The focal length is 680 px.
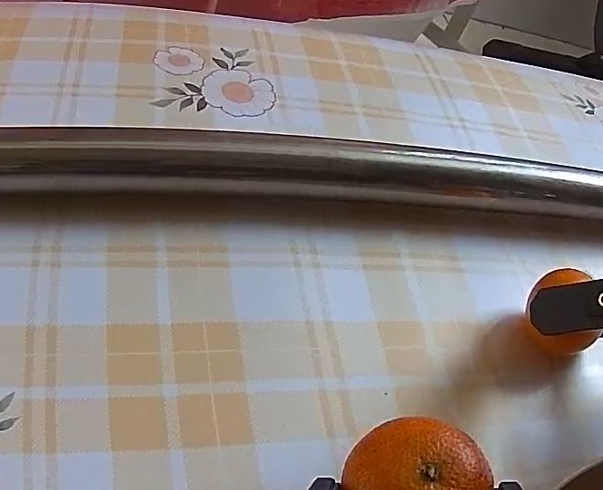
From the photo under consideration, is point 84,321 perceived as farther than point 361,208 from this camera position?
No

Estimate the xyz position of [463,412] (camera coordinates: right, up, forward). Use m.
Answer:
(0.061, -0.064, 0.248)

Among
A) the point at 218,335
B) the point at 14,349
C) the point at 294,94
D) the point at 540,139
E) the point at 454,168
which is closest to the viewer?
the point at 14,349

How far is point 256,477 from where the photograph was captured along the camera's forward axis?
0.213 meters

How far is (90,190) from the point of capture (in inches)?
10.26

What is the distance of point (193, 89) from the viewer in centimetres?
33.4

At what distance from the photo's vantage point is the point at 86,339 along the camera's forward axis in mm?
231

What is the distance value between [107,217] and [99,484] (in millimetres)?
110

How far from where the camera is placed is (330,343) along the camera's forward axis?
254 millimetres

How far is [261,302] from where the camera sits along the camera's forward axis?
258 millimetres

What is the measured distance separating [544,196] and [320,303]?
5.10 inches

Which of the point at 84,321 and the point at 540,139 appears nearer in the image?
the point at 84,321

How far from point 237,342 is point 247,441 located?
39 millimetres

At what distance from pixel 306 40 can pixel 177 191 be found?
16.5cm

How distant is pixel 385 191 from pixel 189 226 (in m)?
0.085

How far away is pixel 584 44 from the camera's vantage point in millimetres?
1497

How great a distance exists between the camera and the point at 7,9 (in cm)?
35.4

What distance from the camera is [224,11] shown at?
818mm

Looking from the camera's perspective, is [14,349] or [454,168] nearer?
[14,349]

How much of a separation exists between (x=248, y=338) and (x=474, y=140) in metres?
0.188

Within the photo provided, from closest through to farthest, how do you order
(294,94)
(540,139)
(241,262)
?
(241,262) < (294,94) < (540,139)

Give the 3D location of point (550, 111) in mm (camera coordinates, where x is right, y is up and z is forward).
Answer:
(158, 89, 412)

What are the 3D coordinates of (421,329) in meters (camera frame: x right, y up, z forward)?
(0.048, -0.034, 0.270)
